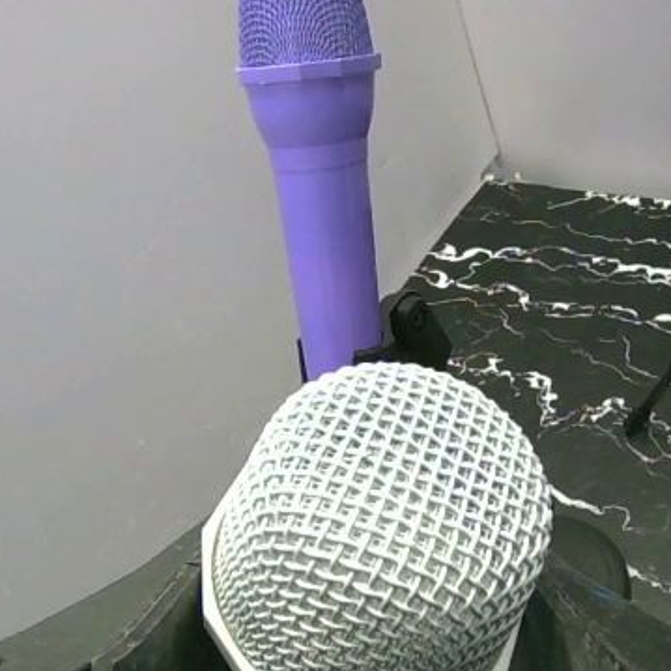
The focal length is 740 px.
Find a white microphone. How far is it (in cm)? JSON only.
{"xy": [376, 541], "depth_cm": 9.5}
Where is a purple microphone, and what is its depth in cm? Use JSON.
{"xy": [309, 62], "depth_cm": 23.4}
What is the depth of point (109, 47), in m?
0.504
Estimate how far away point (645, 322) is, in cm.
65.3
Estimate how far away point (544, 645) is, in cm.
10.2
